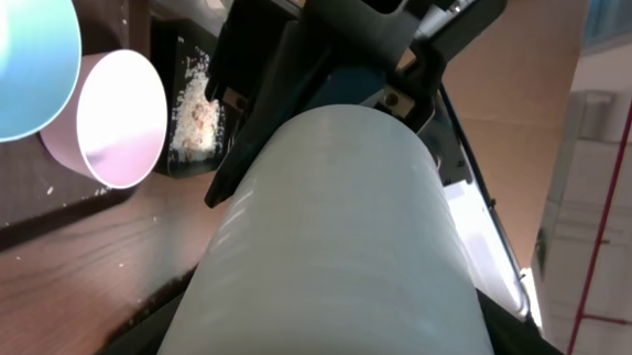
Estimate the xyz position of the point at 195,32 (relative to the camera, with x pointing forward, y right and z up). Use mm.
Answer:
(499, -166, 201)

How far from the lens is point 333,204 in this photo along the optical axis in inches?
3.16

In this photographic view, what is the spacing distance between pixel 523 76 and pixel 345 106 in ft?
3.007

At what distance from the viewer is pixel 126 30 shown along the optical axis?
1.195 ft

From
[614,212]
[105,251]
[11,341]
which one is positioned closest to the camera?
[11,341]

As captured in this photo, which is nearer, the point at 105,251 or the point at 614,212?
the point at 105,251

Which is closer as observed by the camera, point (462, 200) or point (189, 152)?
point (462, 200)

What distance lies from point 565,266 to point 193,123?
9.633ft

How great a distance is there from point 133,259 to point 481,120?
812mm

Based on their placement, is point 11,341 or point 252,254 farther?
point 11,341

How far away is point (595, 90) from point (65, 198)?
10.479ft

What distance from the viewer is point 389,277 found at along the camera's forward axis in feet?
0.214

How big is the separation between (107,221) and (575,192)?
9.837 ft

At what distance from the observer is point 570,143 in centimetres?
253.1

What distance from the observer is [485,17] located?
213 mm

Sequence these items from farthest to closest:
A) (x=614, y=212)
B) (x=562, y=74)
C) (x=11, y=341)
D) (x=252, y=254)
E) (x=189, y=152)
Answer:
(x=614, y=212) → (x=562, y=74) → (x=189, y=152) → (x=11, y=341) → (x=252, y=254)

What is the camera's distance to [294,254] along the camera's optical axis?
0.069 meters

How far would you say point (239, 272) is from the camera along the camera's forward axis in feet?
0.228

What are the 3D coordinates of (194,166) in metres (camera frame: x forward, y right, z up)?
(0.549, -0.185, 0.017)

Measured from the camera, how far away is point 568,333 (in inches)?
99.20

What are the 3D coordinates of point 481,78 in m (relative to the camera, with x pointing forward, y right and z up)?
(0.865, 0.406, 0.243)

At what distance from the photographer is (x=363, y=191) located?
0.276 ft

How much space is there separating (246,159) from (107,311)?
0.395m
